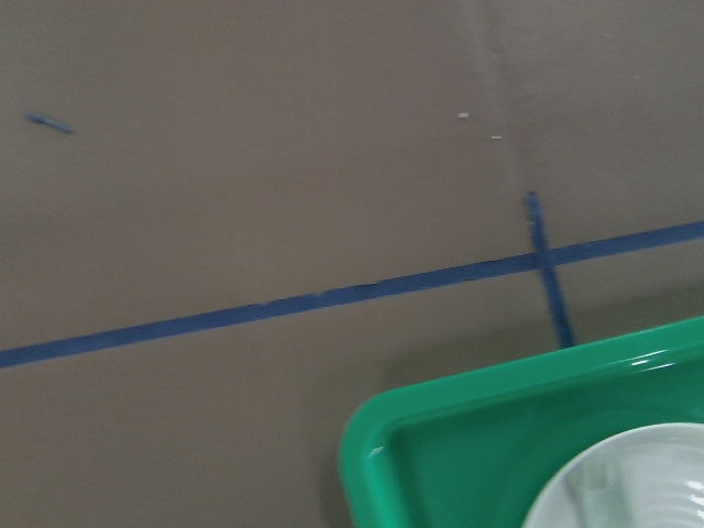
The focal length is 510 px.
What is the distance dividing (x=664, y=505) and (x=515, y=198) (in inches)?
7.09

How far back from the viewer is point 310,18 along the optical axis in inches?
12.09

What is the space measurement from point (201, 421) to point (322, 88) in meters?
0.20

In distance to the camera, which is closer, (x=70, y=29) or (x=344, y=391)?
(x=344, y=391)

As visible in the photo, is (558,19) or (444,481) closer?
(444,481)

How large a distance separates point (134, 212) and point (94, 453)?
0.14 m

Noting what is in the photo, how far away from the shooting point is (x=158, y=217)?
29.6 cm

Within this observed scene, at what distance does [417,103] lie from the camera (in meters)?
0.30

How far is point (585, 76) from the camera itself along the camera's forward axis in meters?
0.30

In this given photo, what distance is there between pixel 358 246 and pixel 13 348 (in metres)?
0.20

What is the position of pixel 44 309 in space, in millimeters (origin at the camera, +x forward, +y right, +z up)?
(292, -176, -25)

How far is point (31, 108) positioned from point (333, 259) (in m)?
0.20

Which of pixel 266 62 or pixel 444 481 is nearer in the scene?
pixel 444 481

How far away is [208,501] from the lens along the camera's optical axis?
0.923ft

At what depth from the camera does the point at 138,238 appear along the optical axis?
0.29 m

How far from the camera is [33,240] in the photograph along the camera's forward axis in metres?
0.29

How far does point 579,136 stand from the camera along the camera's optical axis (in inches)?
11.78

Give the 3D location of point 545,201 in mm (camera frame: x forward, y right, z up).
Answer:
(296, 112, 37)

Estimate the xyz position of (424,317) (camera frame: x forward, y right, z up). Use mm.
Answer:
(289, 41, -29)

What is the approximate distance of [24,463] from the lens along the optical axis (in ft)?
0.93

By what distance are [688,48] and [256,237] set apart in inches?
11.08
